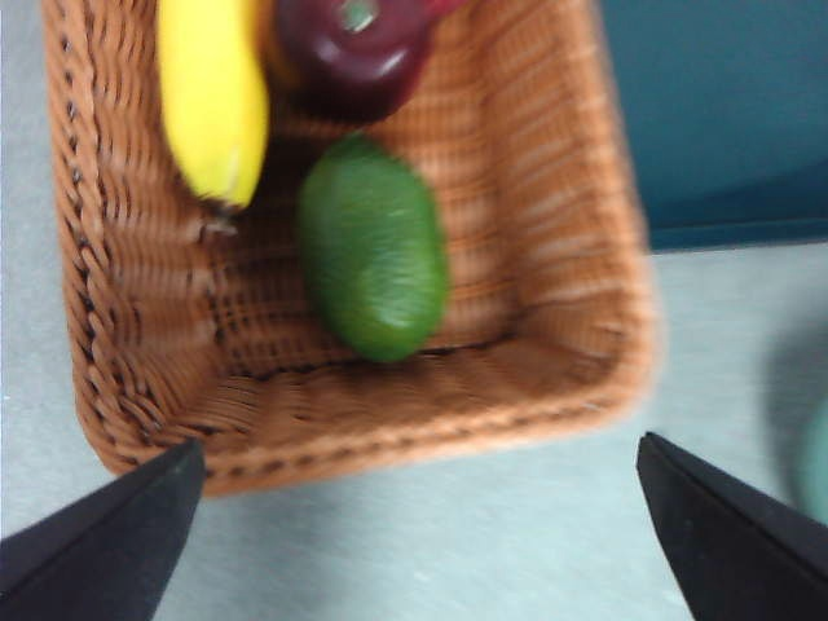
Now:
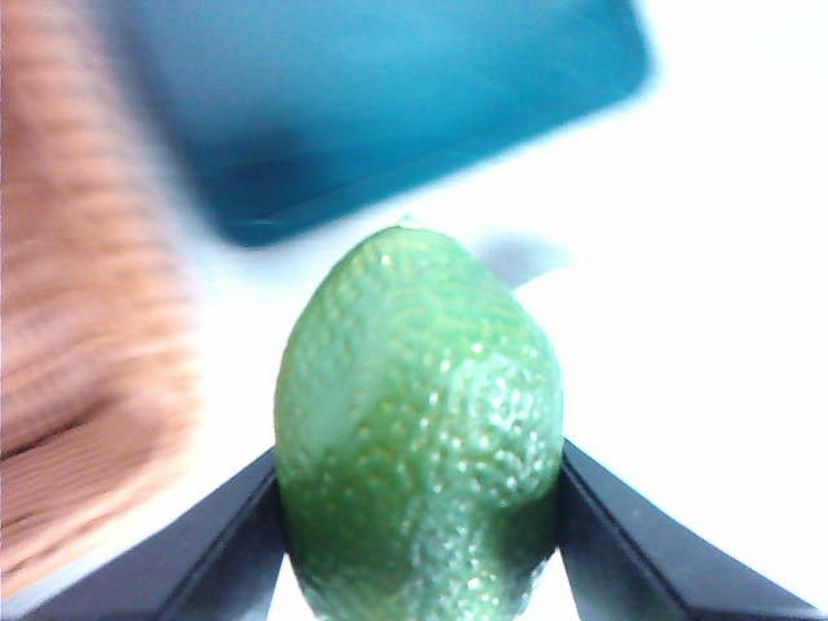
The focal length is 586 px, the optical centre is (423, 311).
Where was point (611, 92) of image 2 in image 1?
out of view
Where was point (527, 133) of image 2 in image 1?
out of view
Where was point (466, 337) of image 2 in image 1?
moved
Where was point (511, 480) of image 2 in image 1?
moved
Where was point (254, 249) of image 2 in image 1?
[661, 250]
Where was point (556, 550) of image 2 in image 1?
on the gripper
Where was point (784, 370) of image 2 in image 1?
out of view
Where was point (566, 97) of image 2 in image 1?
out of view
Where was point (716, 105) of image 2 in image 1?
out of view
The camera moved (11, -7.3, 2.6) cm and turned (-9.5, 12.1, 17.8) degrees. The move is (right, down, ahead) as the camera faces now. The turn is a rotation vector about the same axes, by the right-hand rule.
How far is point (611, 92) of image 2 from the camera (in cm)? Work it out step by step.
Match in image 1: out of view, so can't triangulate
Estimated depth ≈ 33.9 cm
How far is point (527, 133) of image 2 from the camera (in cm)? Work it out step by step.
Match in image 1: out of view, so can't triangulate
Estimated depth ≈ 31.8 cm
